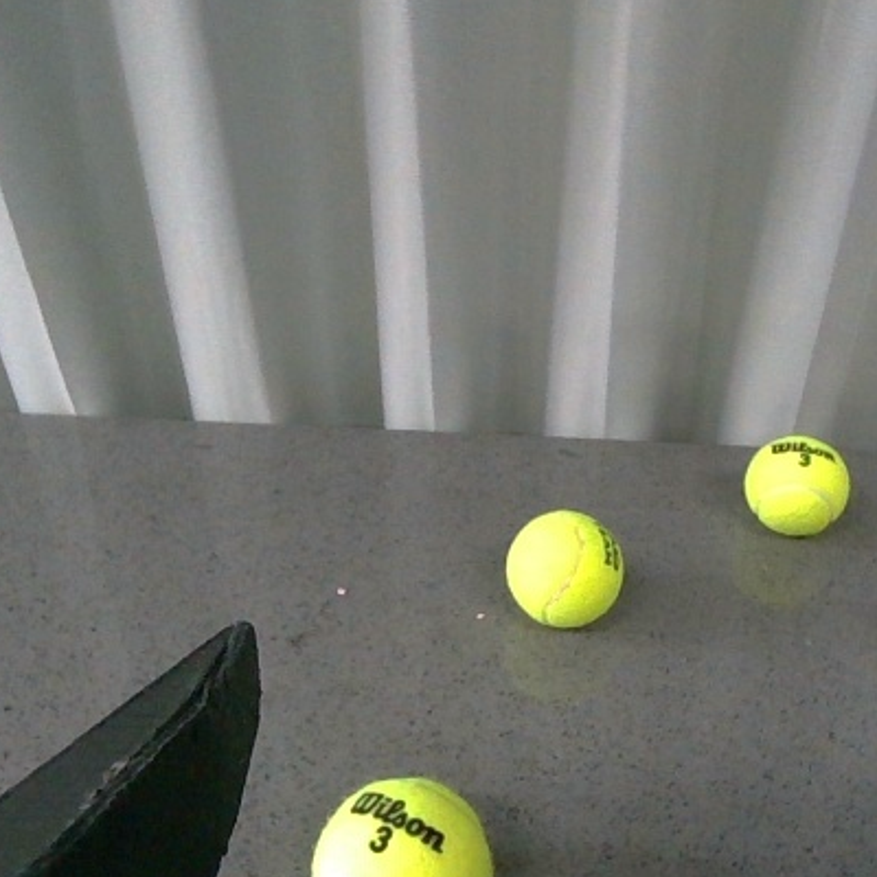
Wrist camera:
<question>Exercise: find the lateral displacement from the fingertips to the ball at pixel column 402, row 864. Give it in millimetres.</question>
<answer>left by 54 millimeters</answer>
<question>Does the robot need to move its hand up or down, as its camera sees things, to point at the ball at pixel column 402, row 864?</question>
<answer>down</answer>
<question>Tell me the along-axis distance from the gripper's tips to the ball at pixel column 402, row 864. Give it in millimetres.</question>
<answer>124 millimeters</answer>
